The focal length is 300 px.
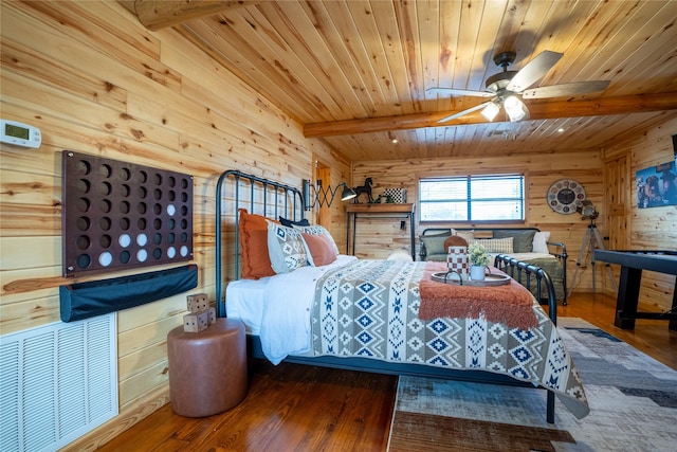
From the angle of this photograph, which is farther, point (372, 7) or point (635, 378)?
point (635, 378)

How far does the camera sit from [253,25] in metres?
1.93

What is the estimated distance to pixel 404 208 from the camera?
5277mm

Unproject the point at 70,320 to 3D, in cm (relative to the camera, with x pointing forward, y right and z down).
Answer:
(133, -118, 41)

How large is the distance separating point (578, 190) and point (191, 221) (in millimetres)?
5714

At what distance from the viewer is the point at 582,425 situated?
1.61 meters

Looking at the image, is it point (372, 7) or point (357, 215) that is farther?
point (357, 215)

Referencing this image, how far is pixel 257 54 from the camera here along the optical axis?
7.34 ft

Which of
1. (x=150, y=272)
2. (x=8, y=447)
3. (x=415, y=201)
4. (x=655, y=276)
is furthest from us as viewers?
(x=415, y=201)

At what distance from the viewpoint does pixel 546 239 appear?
4.81 metres

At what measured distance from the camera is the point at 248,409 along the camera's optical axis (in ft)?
5.83

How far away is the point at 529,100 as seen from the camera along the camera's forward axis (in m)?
3.04

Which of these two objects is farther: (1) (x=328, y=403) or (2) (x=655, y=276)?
(2) (x=655, y=276)

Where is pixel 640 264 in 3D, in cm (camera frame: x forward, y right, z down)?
(268, 268, 34)

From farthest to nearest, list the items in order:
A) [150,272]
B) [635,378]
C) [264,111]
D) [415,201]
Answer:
[415,201] > [264,111] > [635,378] > [150,272]

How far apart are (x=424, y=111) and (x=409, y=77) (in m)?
0.81

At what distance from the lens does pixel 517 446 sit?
1459 millimetres

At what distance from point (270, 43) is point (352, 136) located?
7.14 feet

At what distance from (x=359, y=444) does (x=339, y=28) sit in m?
2.39

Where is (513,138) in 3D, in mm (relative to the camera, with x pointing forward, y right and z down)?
(4273, 2475, -1241)

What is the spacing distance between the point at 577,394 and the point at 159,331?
2256 mm

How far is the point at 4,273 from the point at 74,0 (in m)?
1.25

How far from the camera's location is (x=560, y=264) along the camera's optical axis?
4223mm
